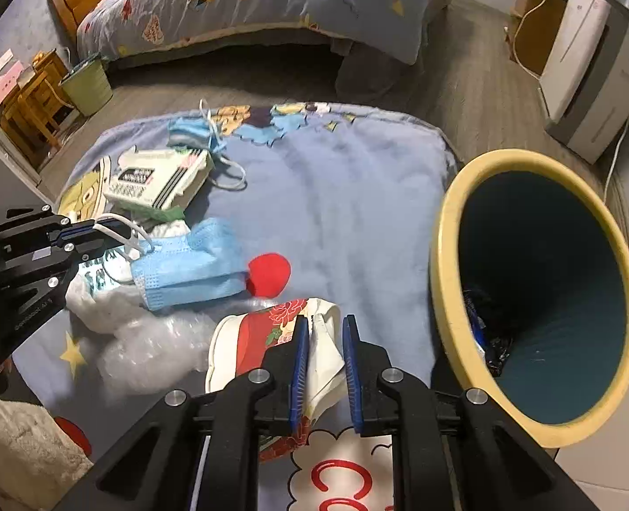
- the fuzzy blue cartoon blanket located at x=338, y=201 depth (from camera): 21.1 cm
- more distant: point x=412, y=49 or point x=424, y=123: Point x=412, y=49
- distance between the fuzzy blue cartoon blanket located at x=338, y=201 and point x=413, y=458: 18.8 cm
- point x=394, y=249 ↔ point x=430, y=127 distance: 16.5 cm
